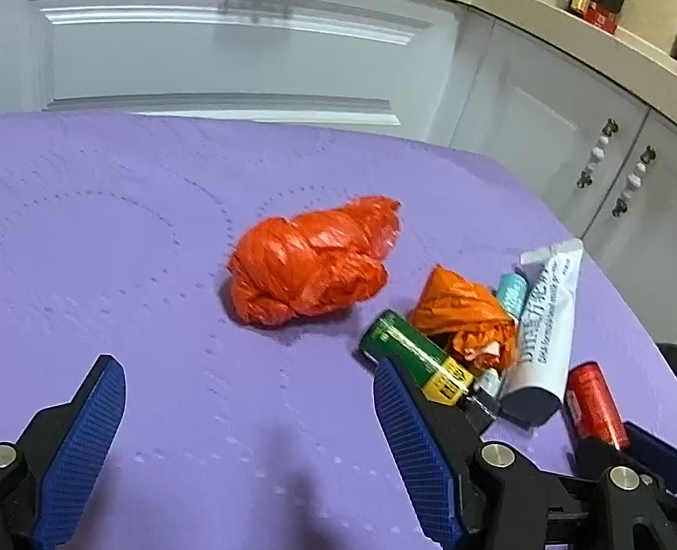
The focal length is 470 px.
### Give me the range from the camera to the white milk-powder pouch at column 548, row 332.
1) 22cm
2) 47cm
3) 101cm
1

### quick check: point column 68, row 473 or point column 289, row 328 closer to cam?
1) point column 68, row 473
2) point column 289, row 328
1

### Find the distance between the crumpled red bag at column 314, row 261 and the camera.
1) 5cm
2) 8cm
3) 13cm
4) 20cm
4

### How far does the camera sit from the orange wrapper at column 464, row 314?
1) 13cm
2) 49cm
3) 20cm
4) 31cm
3

